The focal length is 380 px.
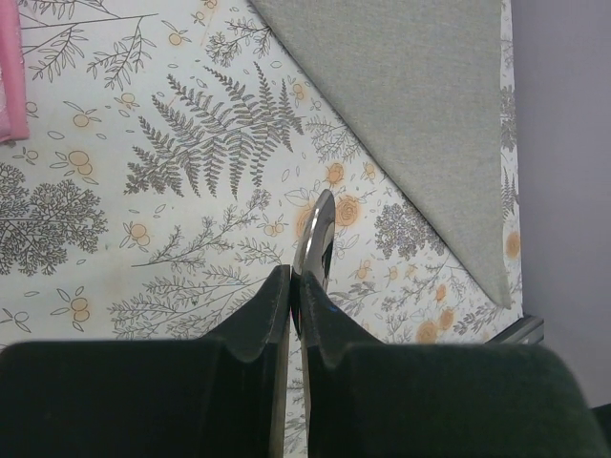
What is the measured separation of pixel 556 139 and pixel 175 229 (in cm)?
53.4

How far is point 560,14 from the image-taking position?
48.7cm

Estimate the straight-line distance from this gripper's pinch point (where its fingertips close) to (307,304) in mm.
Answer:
46

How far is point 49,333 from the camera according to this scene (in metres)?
0.239

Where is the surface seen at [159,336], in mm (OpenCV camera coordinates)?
(-103, 77, 278)

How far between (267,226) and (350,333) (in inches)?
9.50

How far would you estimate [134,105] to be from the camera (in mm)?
254

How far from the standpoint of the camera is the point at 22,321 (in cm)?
23.0

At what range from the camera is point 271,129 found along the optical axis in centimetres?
31.4

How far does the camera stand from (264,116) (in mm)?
309

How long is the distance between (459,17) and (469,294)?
1.125 feet

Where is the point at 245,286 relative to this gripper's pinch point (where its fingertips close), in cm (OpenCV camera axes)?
(-4.2, 2.7, 16.4)

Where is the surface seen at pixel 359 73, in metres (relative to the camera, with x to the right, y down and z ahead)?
(0.059, -0.152, 0.358)

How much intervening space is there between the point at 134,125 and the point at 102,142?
0.94 inches

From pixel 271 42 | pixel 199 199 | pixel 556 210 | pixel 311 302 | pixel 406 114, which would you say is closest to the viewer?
pixel 311 302

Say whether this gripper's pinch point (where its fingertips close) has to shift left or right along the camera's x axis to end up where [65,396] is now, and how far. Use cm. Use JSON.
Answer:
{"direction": "left", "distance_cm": 1.8}

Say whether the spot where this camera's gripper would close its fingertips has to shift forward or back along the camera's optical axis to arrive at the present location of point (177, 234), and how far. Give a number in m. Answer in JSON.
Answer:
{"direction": "forward", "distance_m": 0.129}

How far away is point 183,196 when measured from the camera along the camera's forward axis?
0.278m

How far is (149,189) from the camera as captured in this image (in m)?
0.265

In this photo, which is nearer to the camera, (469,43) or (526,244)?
(469,43)

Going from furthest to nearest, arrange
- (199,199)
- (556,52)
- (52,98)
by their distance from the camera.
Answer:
(556,52), (199,199), (52,98)

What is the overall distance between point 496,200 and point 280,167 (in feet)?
1.142

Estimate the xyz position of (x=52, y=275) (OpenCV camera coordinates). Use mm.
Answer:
(-157, 27, 237)

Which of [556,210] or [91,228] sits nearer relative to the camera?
[91,228]

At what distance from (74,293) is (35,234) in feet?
0.146

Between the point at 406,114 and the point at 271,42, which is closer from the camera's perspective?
the point at 271,42

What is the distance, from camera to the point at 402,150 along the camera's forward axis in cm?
40.0
